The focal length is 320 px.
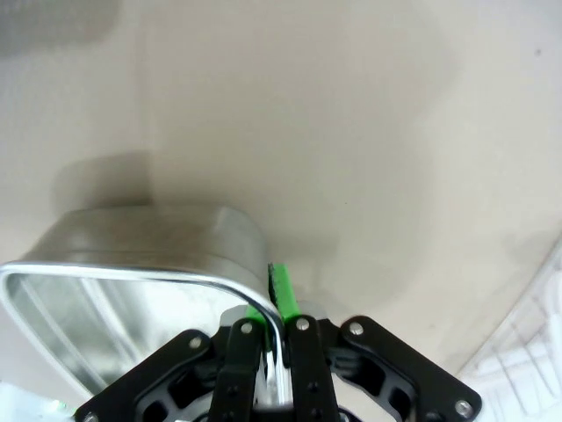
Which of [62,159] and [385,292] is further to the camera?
[385,292]

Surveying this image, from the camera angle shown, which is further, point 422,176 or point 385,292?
point 385,292

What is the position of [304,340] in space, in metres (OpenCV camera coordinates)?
(0.006, 0.040, 0.097)

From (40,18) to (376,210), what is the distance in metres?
0.198

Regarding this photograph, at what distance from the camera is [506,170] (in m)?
0.148

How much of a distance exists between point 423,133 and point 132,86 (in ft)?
0.443

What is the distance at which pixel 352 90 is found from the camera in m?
0.127

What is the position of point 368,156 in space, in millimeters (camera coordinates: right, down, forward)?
(39, -28, 144)

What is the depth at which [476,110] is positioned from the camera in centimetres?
13.0

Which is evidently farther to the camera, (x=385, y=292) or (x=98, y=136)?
(x=385, y=292)

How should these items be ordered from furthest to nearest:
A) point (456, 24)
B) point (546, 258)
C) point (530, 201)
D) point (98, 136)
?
point (546, 258) > point (530, 201) > point (98, 136) > point (456, 24)

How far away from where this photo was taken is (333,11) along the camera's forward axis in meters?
0.108

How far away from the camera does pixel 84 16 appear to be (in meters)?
0.102

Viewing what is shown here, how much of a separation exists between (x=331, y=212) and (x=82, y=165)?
0.133 metres

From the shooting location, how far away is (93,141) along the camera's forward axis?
135 millimetres

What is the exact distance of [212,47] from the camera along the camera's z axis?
115 millimetres

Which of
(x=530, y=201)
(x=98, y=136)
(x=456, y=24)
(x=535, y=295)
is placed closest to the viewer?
(x=456, y=24)

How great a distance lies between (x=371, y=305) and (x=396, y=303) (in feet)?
0.058

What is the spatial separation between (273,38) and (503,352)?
0.341 m

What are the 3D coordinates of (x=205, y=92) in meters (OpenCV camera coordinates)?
(-0.033, -0.053, 0.126)

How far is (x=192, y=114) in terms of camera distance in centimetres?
13.1

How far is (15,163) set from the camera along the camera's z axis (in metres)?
0.139

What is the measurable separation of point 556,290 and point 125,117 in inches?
13.94
